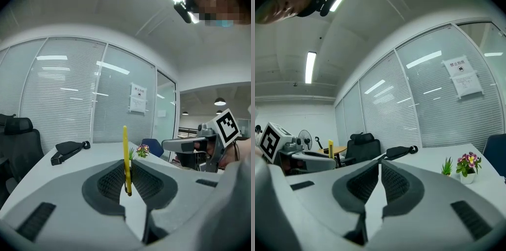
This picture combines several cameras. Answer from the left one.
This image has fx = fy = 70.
The distance from the camera to the spot at pixel (x=162, y=129) exceeds that to the spot at pixel (x=114, y=65) by 27.8 inches.
The distance from the camera to the thin yellow utility knife at (x=125, y=157) is 4.0 inches.
The range from the camera to the spot at pixel (x=123, y=189) is 11.5 inches.
